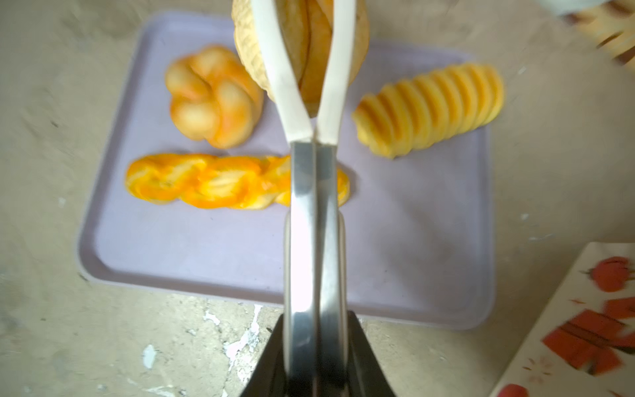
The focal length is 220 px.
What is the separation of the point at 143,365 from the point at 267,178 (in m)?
0.189

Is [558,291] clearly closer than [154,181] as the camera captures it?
No

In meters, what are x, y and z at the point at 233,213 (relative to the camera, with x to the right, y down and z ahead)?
(-0.081, 0.014, 0.219)

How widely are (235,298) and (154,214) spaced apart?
11.1 centimetres

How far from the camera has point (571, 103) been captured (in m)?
0.259

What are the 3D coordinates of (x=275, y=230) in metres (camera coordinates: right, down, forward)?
(-0.040, 0.029, 0.217)

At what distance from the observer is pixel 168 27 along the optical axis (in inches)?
9.89

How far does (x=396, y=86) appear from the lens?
21.6 cm

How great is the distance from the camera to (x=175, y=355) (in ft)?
0.648

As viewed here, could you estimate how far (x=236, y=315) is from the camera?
0.673ft

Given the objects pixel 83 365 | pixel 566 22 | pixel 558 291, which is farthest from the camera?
pixel 566 22

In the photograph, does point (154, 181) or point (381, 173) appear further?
point (381, 173)

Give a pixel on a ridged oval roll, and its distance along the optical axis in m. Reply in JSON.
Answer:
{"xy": [430, 110], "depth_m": 0.204}

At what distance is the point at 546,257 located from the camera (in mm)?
224

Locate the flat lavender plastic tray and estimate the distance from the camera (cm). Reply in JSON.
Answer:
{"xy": [206, 247], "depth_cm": 21.2}

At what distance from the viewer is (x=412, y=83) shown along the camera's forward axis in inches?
8.40

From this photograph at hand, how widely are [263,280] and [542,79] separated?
1.250 ft

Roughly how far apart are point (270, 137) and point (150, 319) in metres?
0.195

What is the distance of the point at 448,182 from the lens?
0.232 metres
